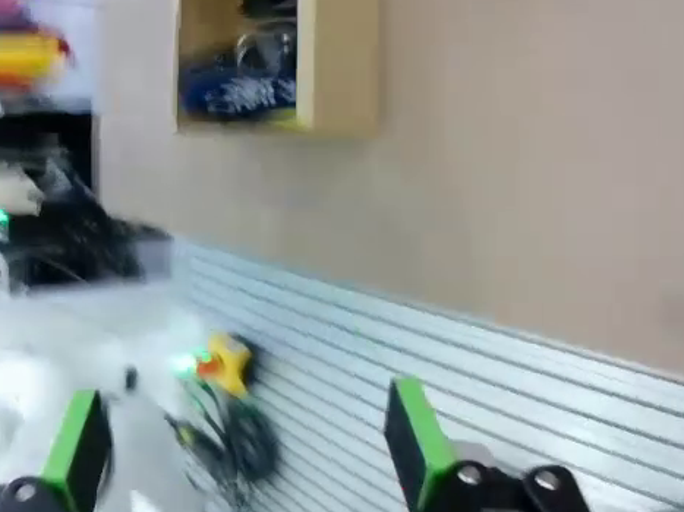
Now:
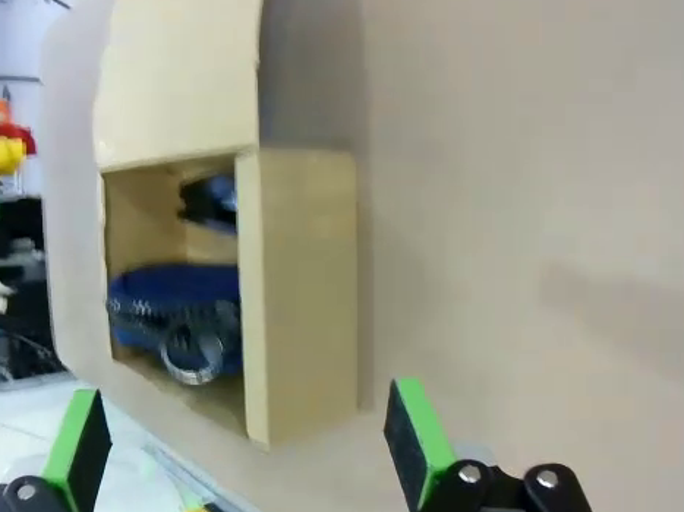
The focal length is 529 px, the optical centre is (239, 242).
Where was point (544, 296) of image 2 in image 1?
[503, 14]
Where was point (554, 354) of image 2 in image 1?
[515, 50]
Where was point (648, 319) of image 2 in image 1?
[572, 14]
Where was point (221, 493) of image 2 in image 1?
[246, 321]
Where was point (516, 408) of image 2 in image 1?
[494, 94]
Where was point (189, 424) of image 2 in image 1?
[232, 210]
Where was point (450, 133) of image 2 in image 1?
out of view
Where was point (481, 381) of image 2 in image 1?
[467, 81]
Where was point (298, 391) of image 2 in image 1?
[336, 93]
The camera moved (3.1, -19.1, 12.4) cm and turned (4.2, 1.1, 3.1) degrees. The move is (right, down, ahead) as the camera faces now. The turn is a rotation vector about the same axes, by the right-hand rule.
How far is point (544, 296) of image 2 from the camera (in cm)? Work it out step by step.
Match in image 1: (503, 14)
Lens distortion: too large to triangulate
Depth ~ 24.4 cm
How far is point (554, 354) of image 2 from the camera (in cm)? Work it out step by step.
Match in image 1: (515, 50)
Lens distortion: too large to triangulate
Depth ~ 23.9 cm
